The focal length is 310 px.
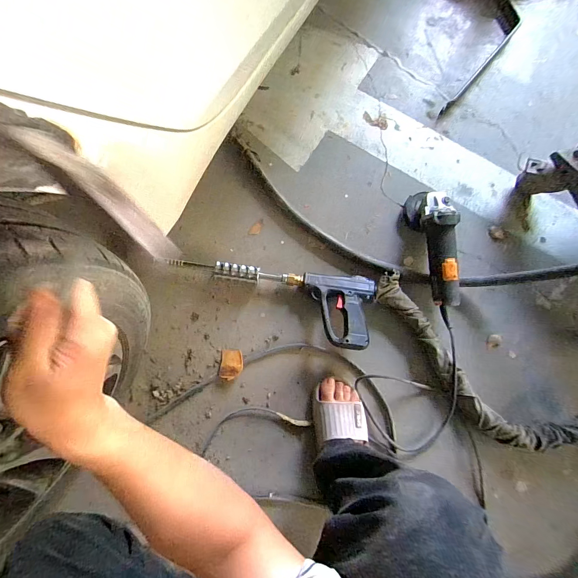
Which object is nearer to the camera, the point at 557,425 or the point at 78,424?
the point at 78,424

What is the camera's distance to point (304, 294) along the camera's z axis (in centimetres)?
68.1

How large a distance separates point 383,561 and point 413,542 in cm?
2.9

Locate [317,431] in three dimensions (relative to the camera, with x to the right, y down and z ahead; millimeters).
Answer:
(58, 291, 623)

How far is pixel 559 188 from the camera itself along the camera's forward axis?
2.012 ft

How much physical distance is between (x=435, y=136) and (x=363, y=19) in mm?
355

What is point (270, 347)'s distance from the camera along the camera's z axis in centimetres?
68.7

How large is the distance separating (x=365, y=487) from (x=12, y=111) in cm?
42.4

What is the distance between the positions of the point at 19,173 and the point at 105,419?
0.193 meters

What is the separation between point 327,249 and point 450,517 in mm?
539

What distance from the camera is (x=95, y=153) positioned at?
0.808 feet

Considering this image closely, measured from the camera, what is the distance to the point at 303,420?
0.647 m

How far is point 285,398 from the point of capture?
25.86 inches

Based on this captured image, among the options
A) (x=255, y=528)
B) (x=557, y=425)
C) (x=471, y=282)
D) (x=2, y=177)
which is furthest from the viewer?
(x=471, y=282)

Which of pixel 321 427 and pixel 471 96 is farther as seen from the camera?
pixel 471 96

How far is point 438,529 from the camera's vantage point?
0.761 ft

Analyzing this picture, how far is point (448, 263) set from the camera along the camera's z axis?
2.052ft

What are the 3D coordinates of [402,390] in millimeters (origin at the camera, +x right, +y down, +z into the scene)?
(242, 215, 649)

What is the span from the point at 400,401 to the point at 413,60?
0.808 meters

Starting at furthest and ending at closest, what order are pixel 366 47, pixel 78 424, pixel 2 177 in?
1. pixel 366 47
2. pixel 78 424
3. pixel 2 177

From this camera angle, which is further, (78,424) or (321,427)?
(321,427)

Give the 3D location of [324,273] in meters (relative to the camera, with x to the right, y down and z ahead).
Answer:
(0.081, -0.036, 0.698)

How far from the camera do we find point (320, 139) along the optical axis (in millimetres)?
749
